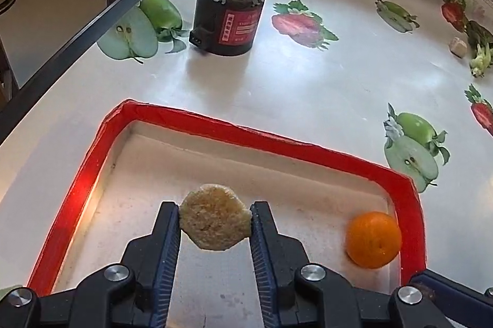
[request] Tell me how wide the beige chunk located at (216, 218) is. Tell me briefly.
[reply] I'd say 2.3 centimeters.
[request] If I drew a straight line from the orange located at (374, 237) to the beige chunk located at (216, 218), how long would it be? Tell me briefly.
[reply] That's roughly 10.8 centimeters.
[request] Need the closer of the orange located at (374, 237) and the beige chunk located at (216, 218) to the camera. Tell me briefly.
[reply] The beige chunk is nearer.
